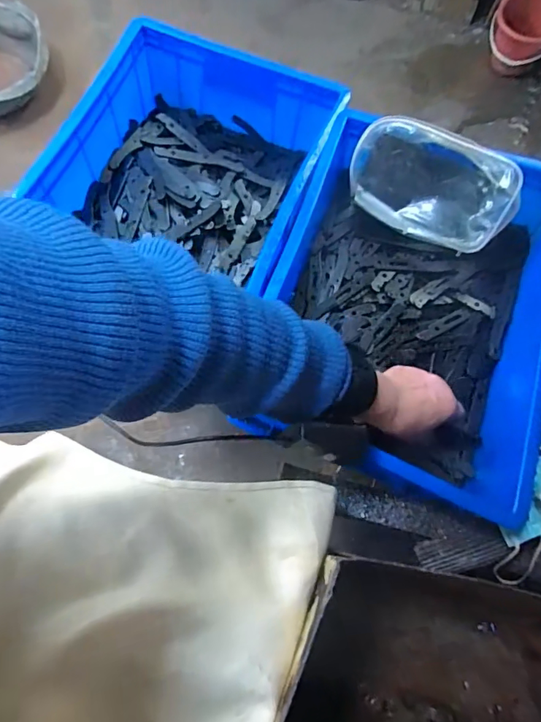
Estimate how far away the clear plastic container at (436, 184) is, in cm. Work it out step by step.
Edge pixels: (352, 154), (514, 216)
Actual size ≈ 21.5 cm
Apparent size = sqrt((514 - 352)^2 + (216 - 154)^2) = 173 px
Focal length ≈ 460 px
Distance from the camera = focal length * actual size / apparent size = 460 * 21.5 / 173 = 57.2 cm
